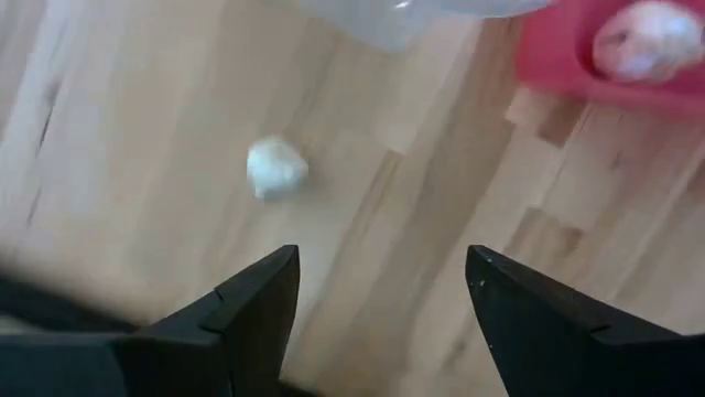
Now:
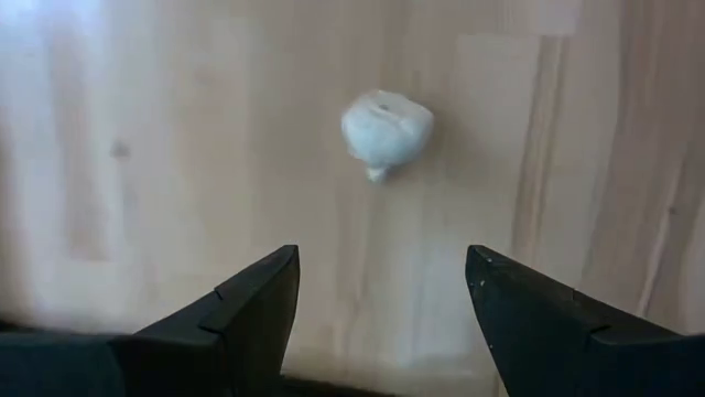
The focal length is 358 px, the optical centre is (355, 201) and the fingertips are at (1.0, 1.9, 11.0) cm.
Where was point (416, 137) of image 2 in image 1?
[293, 180]
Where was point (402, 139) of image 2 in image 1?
[284, 179]
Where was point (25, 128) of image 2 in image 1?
out of view
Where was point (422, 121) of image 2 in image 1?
[299, 168]
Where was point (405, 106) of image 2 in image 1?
[292, 156]
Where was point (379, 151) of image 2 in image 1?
[267, 182]
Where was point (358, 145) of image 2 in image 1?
[253, 172]
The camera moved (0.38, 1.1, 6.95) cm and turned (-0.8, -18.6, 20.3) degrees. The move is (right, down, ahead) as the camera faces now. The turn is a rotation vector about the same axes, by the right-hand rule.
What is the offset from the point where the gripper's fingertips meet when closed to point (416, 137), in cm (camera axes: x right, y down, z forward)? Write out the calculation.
Same point in image 1: (293, 180)
Lens distortion: small
Corrected for the turn = (293, 180) rotated by (0.8, 18.6, -20.3) degrees = (403, 177)
Parallax in y = 177 - 137 = 40 px
Pixels from centre = 177 - 201 = -24 px
Depth = (focal length · move down - pixels from centre · move ahead) / parallax = (358 · 1.1 - (-24) · 6.95) / 40 = (393.8 - (-166.8)) / 40 = 560.6 / 40 = 14.0 cm
Right of the camera = (x - centre x) · depth / focal length = (416 - 355) · 14.0 / 358 = 2.4 cm
Down from the camera = (y - centre y) · depth / focal length = (137 - 201) · 14.0 / 358 = -2.5 cm
From the fingertips = (right, down, depth) - fingertips = (2.4, -2.5, 14.0) - (1.0, 1.9, 11.0) = (1.4, -4.4, 3.0) cm
Between the fingers? no
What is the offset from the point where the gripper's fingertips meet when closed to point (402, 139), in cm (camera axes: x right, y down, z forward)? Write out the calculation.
Same point in image 1: (284, 179)
Lens distortion: small
Corrected for the turn = (284, 179) rotated by (0.8, 18.6, -20.3) degrees = (395, 180)
Parallax in y = 180 - 139 = 41 px
Pixels from centre = 180 - 201 = -21 px
Depth = (focal length · move down - pixels from centre · move ahead) / parallax = (358 · 1.1 - (-21) · 6.95) / 41 = (393.8 - (-145.95)) / 41 = 539.75 / 41 = 13.2 cm
Right of the camera = (x - centre x) · depth / focal length = (402 - 355) · 13.2 / 358 = 1.7 cm
Down from the camera = (y - centre y) · depth / focal length = (139 - 201) · 13.2 / 358 = -2.3 cm
From the fingertips = (right, down, depth) - fingertips = (1.7, -2.3, 13.2) - (1.0, 1.9, 11.0) = (0.7, -4.2, 2.2) cm
Between the fingers? no
